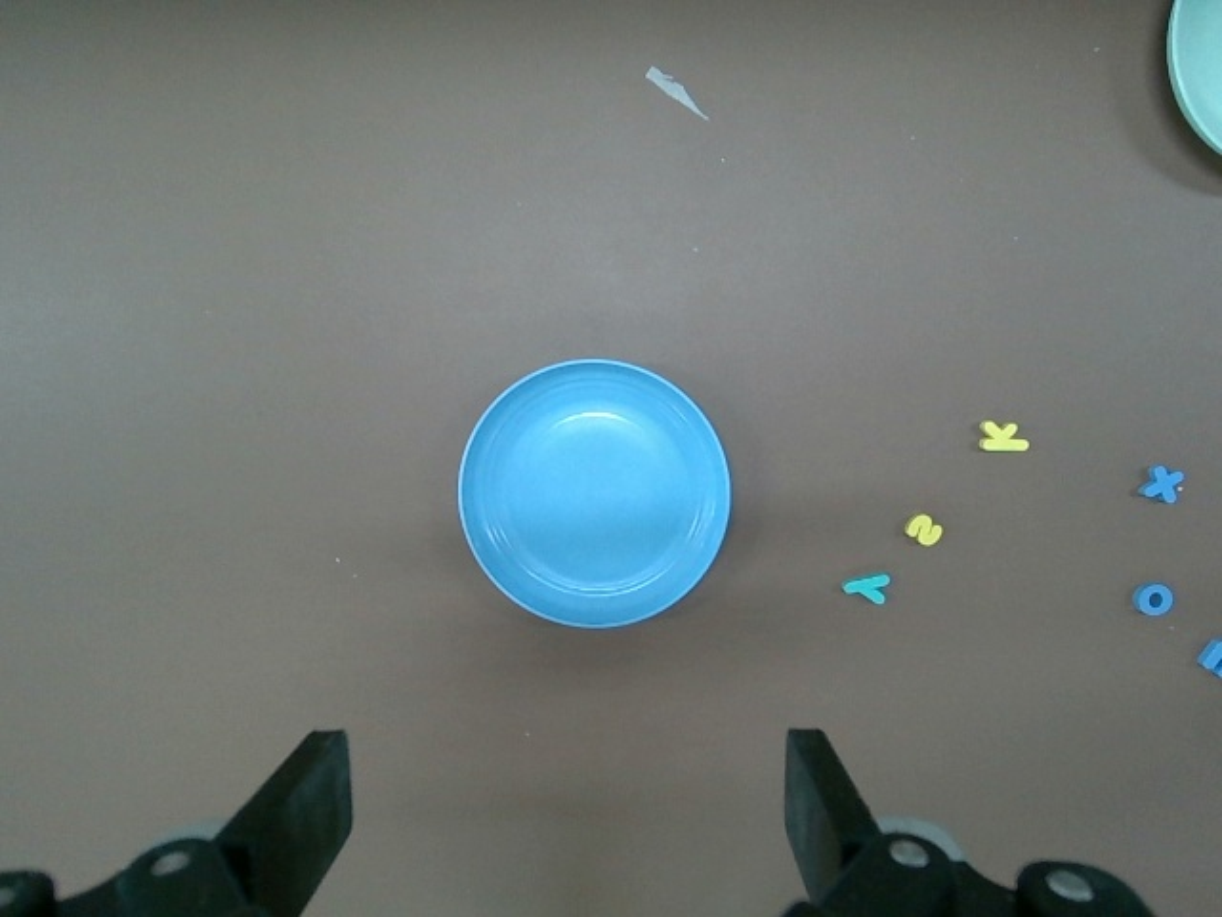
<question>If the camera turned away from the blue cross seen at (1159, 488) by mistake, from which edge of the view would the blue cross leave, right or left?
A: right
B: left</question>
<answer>A: right</answer>
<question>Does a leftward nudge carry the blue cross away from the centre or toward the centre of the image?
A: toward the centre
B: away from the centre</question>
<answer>A: toward the centre</answer>
